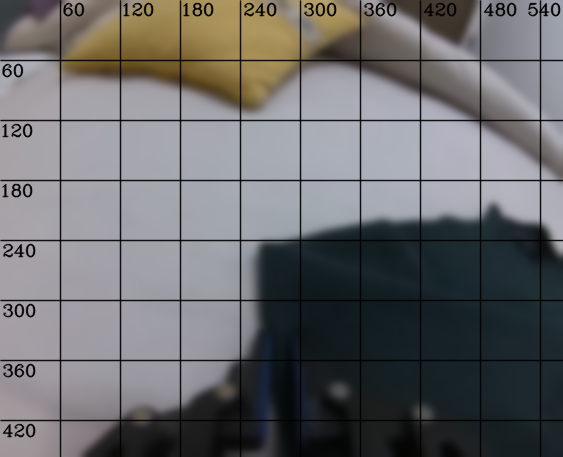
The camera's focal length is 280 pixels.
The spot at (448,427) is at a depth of 49 mm.
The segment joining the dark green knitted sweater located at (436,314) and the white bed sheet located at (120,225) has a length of 176 mm.
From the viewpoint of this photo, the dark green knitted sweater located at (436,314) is 119 mm away.
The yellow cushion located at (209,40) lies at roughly 256 mm from the camera.
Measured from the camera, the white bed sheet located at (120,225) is 138 mm away.
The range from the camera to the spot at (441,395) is 94 mm.
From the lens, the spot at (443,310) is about 121 mm away.
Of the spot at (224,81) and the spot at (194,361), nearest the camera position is the spot at (194,361).
